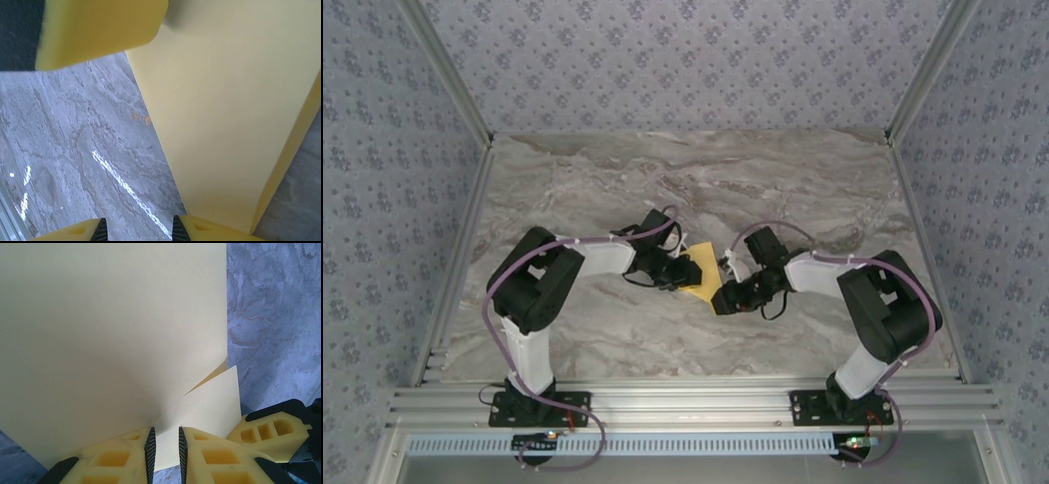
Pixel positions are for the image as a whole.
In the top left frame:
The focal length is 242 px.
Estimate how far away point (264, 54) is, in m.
0.07
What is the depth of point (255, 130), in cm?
7.1
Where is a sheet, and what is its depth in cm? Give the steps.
Location: (229, 112)
Opposite edges: (148, 111), (317, 111)
Span in the image = 317 - 148 = 169 px
True span ≈ 5.6 cm
Depth = focal length × true span / span in the image = 242 × 5.6 / 169 = 8.0 cm
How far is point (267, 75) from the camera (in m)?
0.07
